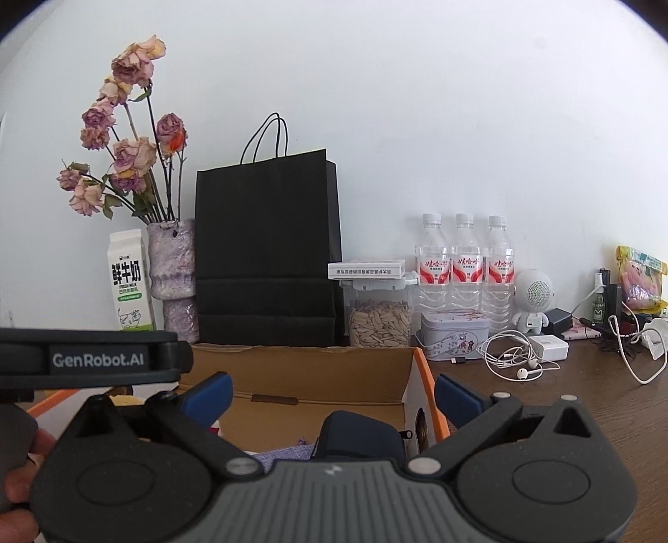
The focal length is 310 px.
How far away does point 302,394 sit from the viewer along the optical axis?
1.139ft

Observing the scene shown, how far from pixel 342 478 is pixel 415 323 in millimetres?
468

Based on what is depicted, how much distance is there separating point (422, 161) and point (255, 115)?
352 mm

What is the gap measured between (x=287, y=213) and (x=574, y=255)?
0.572 meters

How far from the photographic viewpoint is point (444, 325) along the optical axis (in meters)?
0.443

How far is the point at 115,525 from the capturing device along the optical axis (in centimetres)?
3.1

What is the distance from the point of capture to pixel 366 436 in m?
0.220

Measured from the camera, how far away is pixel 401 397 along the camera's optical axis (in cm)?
33.0

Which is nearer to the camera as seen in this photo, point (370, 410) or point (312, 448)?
point (312, 448)

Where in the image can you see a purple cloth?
(284, 455)

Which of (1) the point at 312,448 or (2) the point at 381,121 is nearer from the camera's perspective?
(1) the point at 312,448

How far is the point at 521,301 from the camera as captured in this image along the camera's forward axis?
0.490m

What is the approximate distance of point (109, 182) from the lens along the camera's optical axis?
483 millimetres

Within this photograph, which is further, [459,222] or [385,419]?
[459,222]

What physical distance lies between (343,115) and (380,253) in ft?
0.924

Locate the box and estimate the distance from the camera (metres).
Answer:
(313, 376), 0.339 metres

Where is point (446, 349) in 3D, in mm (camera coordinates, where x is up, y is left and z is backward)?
(-71, -167, -443)

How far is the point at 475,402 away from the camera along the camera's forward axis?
0.094 metres

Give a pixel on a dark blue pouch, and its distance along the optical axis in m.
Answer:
(359, 435), 0.221 m

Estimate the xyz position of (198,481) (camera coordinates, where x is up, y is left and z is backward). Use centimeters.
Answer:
(-3.4, 2.6, -4.7)
